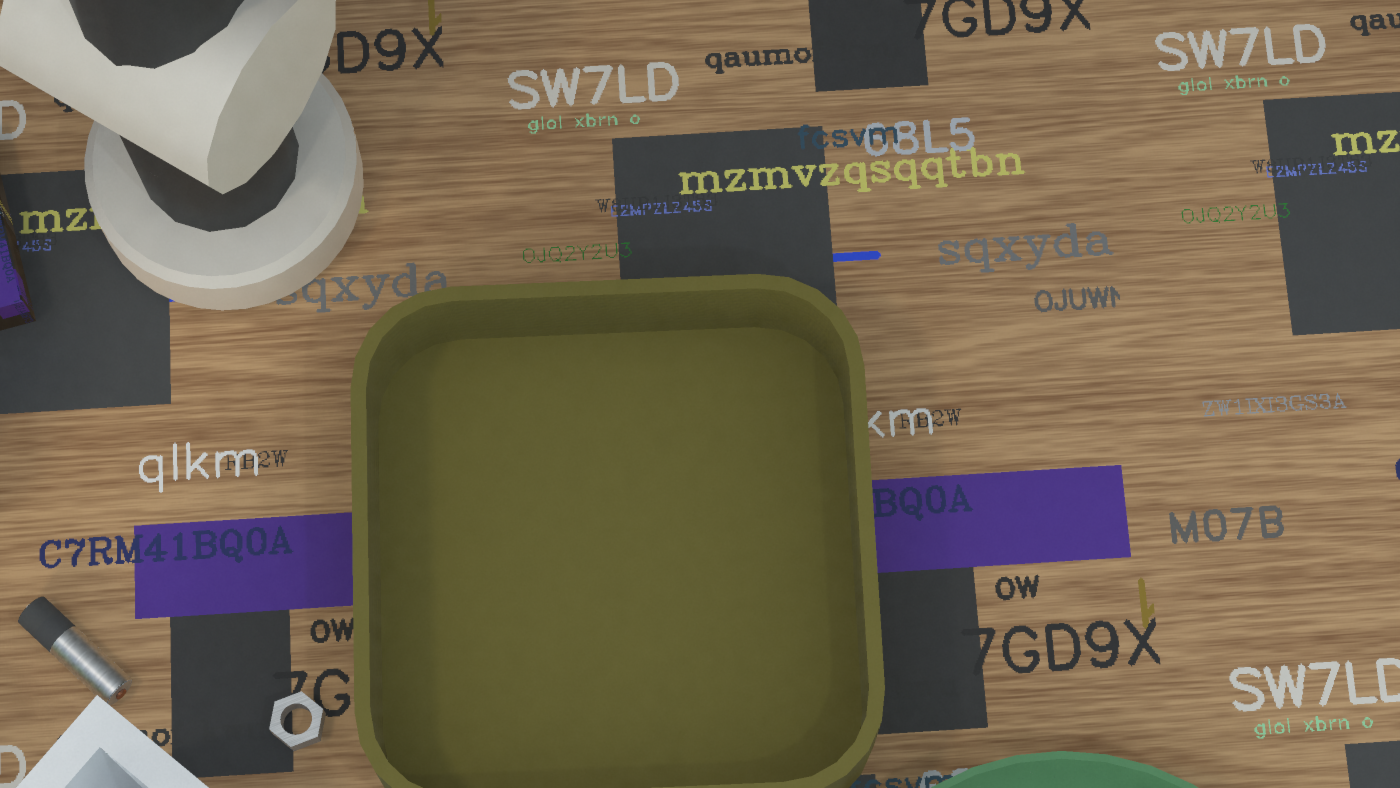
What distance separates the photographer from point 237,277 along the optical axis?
1.215 metres

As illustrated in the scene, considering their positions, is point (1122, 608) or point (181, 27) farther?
point (1122, 608)

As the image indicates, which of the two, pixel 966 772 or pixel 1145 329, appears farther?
pixel 1145 329

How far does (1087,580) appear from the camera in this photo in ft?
3.984

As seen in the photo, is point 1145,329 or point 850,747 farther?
point 1145,329

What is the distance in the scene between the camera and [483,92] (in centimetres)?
127.5

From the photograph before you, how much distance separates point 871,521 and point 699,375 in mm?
111

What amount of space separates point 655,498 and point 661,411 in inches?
1.44

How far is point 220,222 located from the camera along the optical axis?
121.1cm

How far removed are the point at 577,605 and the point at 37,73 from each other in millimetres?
298

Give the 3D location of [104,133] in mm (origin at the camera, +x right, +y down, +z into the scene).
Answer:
(-241, -106, 1231)

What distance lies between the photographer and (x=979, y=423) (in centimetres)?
123.3

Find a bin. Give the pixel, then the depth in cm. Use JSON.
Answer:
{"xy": [615, 538], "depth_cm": 121.6}

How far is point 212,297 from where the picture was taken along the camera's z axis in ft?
4.026

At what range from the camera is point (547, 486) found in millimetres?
1222

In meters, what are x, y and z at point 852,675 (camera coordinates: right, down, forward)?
(0.060, 0.111, 1.200)

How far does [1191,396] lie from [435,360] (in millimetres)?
308

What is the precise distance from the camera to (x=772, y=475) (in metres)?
1.223
